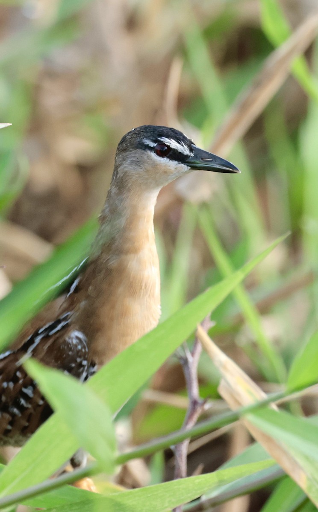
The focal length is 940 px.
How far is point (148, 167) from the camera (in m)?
0.267
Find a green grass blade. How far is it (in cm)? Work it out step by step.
Pixel: (242, 300)
Endpoints: (199, 211), (281, 380)
Apparent size = √((281 − 199)² + (380 − 211)²) = 188 px
True size ≈ 6.5 cm
Depth = focal length × true size / apparent size = 940 × 6.5 / 188 = 32.5 cm
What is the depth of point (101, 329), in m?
0.272
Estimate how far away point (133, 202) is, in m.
0.269
